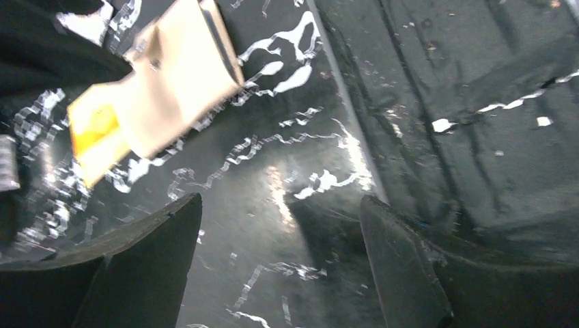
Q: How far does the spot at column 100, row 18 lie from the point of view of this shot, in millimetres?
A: 279 millimetres.
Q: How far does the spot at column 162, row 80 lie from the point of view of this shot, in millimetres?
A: 208 millimetres.
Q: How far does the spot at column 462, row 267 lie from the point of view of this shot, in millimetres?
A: 65 millimetres.
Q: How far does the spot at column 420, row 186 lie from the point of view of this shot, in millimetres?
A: 148 millimetres.
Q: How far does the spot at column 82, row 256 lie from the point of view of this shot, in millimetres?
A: 72 millimetres.
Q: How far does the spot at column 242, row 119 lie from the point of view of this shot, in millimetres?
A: 194 millimetres.
